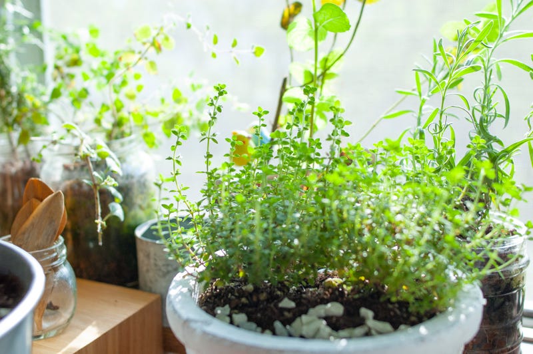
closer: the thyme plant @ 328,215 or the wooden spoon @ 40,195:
the thyme plant
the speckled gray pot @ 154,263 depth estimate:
88 centimeters
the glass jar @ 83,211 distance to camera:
88 centimeters
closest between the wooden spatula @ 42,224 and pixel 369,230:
pixel 369,230
